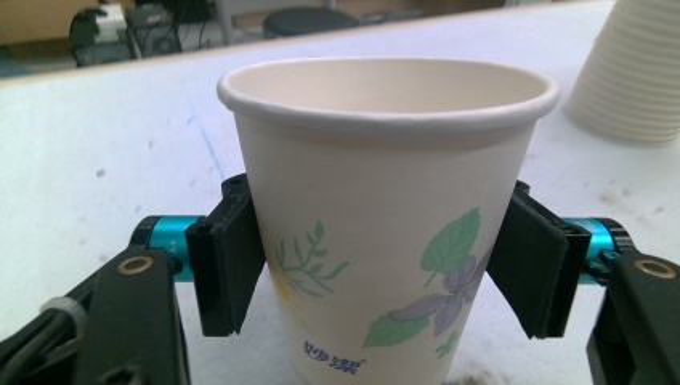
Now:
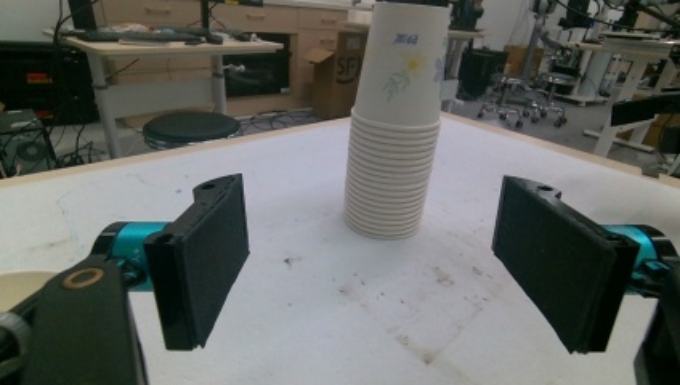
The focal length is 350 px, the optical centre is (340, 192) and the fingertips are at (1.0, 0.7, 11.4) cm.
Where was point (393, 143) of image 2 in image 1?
out of view
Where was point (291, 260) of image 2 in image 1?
[523, 157]
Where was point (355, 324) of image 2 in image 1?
[638, 240]
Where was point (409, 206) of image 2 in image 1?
out of view
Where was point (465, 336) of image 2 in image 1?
out of view
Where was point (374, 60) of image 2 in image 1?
out of view
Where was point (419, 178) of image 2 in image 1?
out of view
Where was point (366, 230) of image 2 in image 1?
[608, 131]
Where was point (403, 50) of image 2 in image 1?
out of view
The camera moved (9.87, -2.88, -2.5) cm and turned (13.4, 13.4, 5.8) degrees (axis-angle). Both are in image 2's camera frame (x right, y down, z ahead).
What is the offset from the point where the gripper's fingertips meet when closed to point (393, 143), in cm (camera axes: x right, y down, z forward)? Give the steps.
In image 1: out of view, so can't triangulate
Depth by eye ≈ 25.8 cm
Right of the camera = (x - centre x) × depth / focal length = (393 - 340) × 25.8 / 350 = 3.9 cm
Down from the camera = (y - centre y) × depth / focal length = (143 - 192) × 25.8 / 350 = -3.6 cm
Offset = (right, down, depth) - fingertips = (3.9, -3.6, 25.8) - (1.0, 0.7, 11.4) = (2.9, -4.3, 14.4) cm
Between the fingers? no
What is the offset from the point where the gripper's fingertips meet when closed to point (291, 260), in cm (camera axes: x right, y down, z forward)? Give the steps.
In image 1: (523, 157)
Lens distortion: small
Corrected for the turn = (523, 157) rotated by (-13.4, -13.4, -5.8) degrees = (428, 226)
Parallax in x = 428 - 291 = 137 px
Pixels from centre = 428 - 340 = 88 px
Depth = (focal length × move right - pixels from centre × move ahead) / parallax = (350 × 9.87 - 88 × (-2.5)) / 137 = (3454.5 - (-220)) / 137 = 3674.5 / 137 = 26.8 cm
Right of the camera = (x - centre x) × depth / focal length = (291 - 340) × 26.8 / 350 = -3.8 cm
Down from the camera = (y - centre y) × depth / focal length = (260 - 192) × 26.8 / 350 = 5.2 cm
Offset = (right, down, depth) - fingertips = (-3.8, 5.2, 26.8) - (1.0, 0.7, 11.4) = (-4.8, 4.5, 15.4) cm
Between the fingers? no
